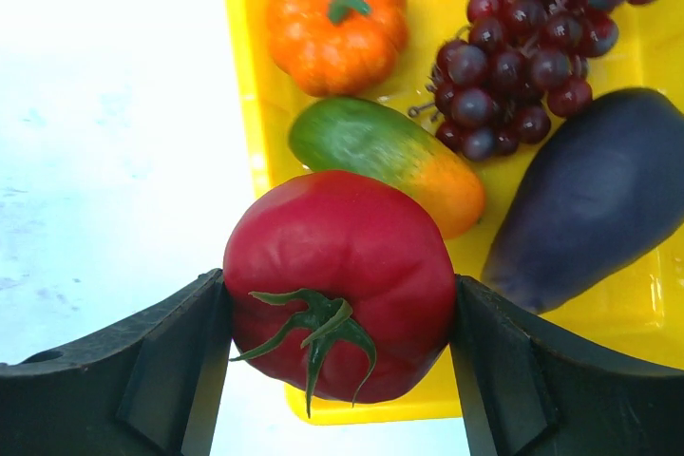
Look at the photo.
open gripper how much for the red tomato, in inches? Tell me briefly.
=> About 2.7 inches across.
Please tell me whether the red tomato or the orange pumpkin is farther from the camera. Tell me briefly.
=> It would be the orange pumpkin.
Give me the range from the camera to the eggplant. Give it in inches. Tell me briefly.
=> The depth is 7.6 inches.
